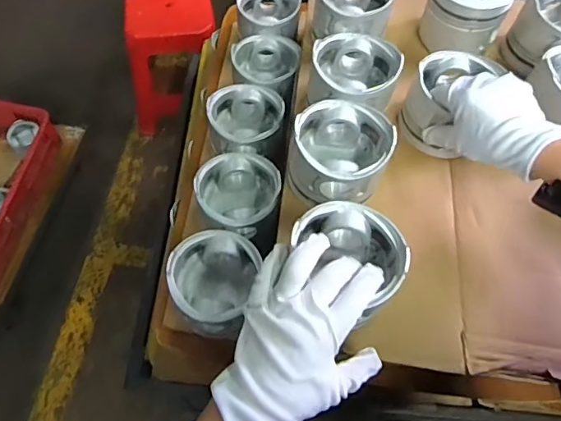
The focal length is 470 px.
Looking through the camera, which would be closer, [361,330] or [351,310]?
[351,310]

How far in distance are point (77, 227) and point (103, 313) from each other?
34.4 centimetres

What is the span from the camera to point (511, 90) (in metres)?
0.489

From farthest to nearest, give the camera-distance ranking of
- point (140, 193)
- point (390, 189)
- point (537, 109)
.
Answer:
1. point (140, 193)
2. point (390, 189)
3. point (537, 109)

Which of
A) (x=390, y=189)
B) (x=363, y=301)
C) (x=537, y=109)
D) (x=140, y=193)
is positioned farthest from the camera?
(x=140, y=193)

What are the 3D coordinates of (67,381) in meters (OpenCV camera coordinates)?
(-0.616, 0.488, 1.397)

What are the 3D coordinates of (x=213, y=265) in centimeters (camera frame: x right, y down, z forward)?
(-8.0, 6.4, 57.2)

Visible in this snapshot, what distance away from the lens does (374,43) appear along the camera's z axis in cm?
56.9

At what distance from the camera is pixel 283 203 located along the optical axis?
555 mm

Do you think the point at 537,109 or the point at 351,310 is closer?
the point at 351,310

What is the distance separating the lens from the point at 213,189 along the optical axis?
626mm

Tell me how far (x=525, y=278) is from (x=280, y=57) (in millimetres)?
446

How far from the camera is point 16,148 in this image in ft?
4.930

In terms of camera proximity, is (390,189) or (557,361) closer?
(557,361)

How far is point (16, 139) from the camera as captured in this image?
4.918 feet

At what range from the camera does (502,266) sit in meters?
0.536

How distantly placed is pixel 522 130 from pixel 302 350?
0.282m

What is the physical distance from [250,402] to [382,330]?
178mm

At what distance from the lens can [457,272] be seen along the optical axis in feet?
1.744

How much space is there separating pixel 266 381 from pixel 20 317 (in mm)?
1348

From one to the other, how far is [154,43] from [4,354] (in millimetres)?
1050

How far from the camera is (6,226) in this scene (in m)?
1.332

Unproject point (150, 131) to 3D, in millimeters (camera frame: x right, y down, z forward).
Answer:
(-489, -297, 1734)
